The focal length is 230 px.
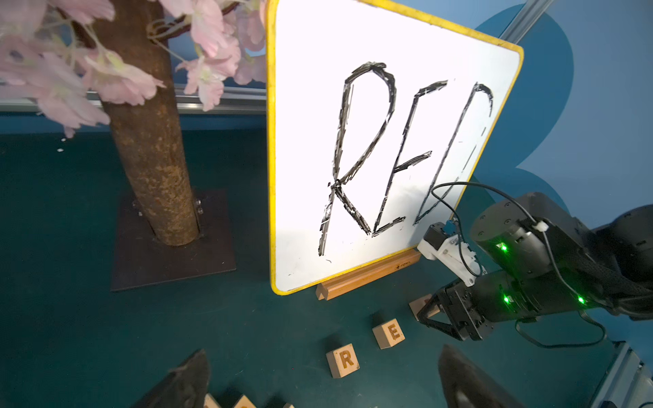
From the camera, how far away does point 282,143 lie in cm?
18.8

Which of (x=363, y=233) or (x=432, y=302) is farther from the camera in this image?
(x=432, y=302)

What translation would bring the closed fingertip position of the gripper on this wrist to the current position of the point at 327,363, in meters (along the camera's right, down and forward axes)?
(0.007, 0.131, 0.217)

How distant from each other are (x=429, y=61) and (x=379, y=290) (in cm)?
31.0

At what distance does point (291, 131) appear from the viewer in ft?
0.612

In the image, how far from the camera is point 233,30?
0.152 m

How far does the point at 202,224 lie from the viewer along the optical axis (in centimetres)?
34.3

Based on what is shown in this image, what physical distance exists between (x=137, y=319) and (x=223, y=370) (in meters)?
0.116

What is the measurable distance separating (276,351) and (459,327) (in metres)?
0.243

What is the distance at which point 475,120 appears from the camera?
1.012 feet

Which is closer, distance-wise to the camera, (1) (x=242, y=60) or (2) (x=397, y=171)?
(1) (x=242, y=60)

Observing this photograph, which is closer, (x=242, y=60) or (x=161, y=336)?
(x=242, y=60)

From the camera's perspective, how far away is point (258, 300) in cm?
32.3

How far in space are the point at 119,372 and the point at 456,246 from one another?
434 millimetres

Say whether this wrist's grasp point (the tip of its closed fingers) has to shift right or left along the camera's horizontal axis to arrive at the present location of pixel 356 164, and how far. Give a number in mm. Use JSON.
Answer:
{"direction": "right", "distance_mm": 36}

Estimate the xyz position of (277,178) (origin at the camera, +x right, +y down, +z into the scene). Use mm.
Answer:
(-39, -35, 202)

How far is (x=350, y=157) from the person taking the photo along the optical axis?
0.760 ft

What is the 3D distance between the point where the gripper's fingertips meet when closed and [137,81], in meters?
0.170

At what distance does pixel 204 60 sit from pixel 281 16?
0.055 metres

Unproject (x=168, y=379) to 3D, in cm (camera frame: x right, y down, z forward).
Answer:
(-5.1, 4.9, 7.6)

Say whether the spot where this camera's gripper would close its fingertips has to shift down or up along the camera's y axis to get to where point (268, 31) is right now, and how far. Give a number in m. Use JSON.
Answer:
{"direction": "up", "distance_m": 0.164}

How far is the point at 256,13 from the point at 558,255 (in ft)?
1.021

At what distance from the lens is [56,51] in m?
0.106

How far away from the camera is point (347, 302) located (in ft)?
1.199

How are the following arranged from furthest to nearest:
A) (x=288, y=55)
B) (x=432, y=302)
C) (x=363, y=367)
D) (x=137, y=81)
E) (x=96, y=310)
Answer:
(x=432, y=302) > (x=363, y=367) > (x=96, y=310) > (x=288, y=55) > (x=137, y=81)

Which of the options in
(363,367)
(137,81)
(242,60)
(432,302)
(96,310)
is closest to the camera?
(137,81)

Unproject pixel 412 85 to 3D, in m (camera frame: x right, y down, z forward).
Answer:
(0.090, -0.126, 0.226)
